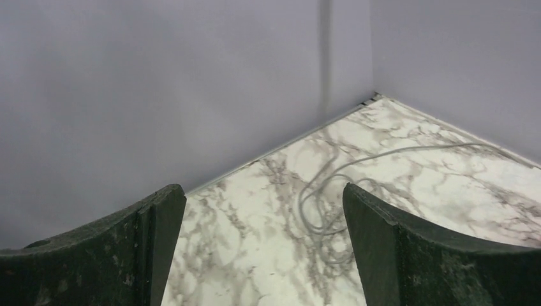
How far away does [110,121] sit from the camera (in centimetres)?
54.7

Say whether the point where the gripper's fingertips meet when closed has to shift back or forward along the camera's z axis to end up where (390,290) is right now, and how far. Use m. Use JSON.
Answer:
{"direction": "back", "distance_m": 0.060}

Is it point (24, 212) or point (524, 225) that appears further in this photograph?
point (24, 212)

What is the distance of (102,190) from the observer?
0.615 meters

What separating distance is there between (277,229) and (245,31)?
0.401 meters

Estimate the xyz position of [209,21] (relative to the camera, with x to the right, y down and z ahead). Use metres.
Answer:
(-0.121, -0.258, 0.532)

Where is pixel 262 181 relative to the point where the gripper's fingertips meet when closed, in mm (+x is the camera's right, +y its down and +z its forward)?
(-16, 40, 466)

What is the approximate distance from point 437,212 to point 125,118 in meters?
0.600

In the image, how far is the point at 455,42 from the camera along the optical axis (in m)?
0.507

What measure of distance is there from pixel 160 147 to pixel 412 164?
529mm

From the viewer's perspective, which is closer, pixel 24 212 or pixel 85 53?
pixel 85 53

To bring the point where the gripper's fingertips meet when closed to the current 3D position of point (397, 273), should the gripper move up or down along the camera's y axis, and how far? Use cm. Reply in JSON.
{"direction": "down", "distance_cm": 1.7}

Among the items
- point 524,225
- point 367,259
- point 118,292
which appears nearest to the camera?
point 118,292

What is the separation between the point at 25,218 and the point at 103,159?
206 millimetres

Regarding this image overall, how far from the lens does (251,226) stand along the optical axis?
0.527 metres

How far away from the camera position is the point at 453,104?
0.572m

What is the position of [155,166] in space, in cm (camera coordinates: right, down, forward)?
(-26.7, 2.6, 63.4)

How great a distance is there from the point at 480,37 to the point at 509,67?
69 mm

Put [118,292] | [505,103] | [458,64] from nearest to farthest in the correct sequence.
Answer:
[118,292] < [505,103] < [458,64]

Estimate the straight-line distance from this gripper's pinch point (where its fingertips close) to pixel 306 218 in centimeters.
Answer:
37.8

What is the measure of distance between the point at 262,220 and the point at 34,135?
0.453 meters

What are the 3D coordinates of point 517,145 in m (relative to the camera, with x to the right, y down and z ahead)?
(0.439, -0.017, 0.489)

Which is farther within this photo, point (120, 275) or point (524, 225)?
point (524, 225)

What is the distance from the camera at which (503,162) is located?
0.486m

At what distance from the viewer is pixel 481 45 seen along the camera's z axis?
0.469 metres

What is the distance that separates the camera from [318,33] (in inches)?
25.14

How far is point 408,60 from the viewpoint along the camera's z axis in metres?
0.629
